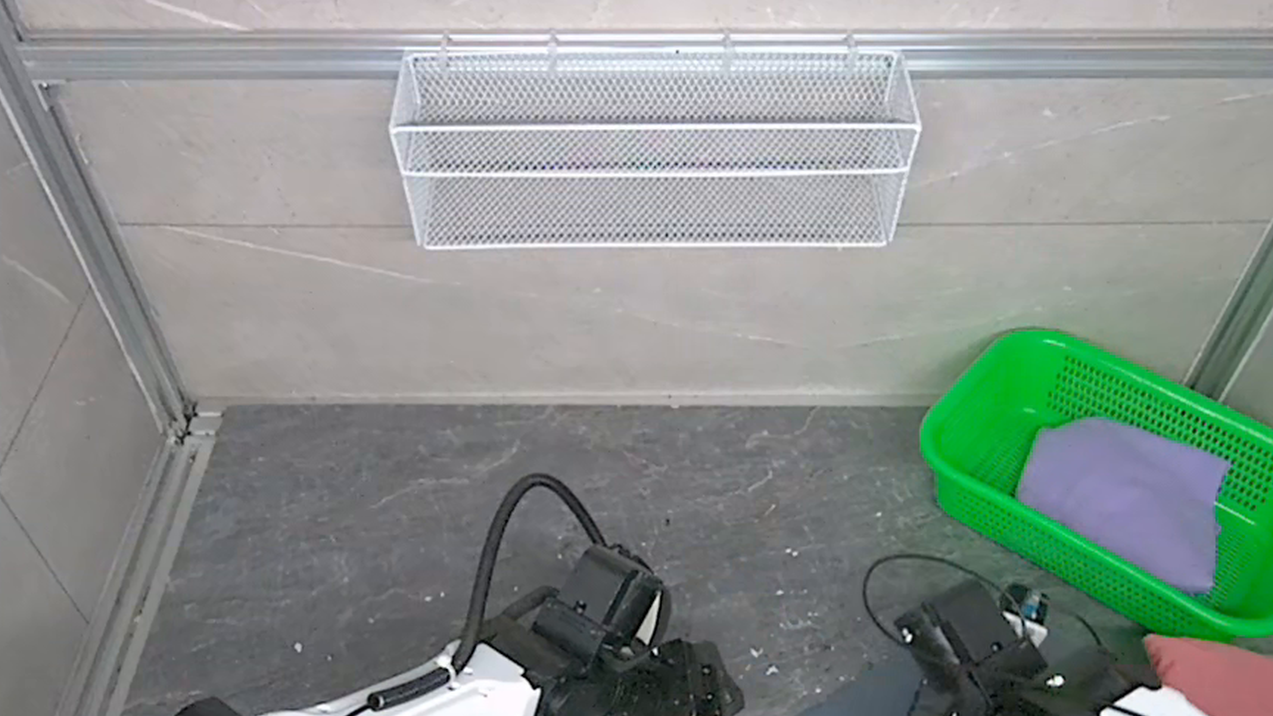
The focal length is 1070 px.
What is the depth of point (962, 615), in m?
0.684
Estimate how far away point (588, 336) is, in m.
1.198
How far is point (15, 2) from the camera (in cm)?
90.7
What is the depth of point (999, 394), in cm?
116.7
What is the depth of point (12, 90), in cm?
92.9
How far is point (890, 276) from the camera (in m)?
1.135
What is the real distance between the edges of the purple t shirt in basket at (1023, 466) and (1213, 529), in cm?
19.4
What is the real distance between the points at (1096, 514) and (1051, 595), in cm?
9.8
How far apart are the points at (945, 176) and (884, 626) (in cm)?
44.2
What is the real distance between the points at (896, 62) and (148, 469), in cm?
91.5
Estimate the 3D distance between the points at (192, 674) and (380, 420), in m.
0.350
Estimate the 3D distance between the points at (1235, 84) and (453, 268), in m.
0.764
